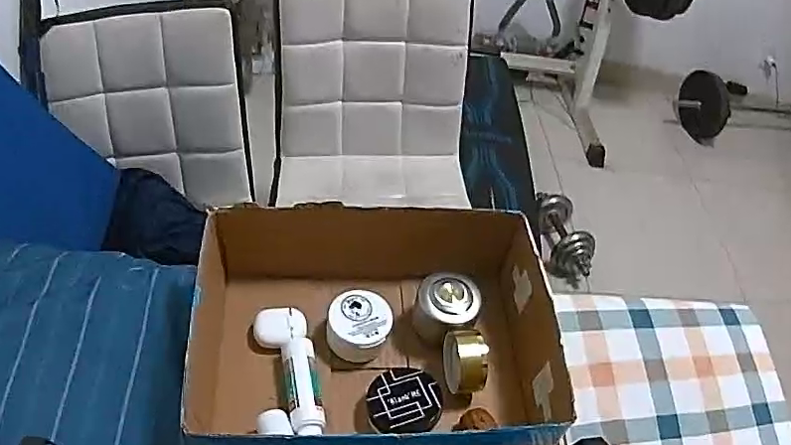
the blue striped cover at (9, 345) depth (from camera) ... 600 mm
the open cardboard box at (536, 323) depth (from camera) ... 568 mm
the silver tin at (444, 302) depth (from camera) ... 596 mm
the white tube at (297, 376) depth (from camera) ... 568 mm
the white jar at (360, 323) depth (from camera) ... 603 mm
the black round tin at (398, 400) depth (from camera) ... 555 mm
